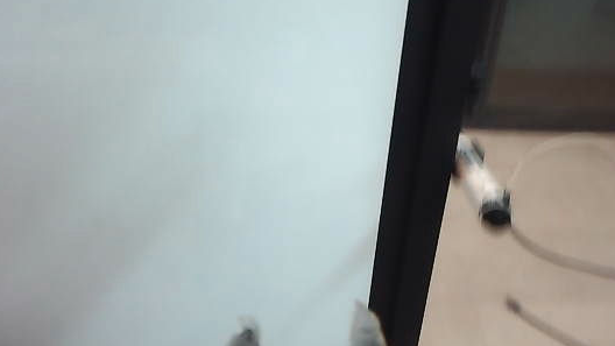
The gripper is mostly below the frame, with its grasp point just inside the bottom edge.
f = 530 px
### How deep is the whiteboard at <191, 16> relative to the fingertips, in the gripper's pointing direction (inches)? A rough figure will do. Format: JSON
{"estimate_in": 8}

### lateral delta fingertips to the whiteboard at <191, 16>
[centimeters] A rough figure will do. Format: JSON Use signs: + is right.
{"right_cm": -8}

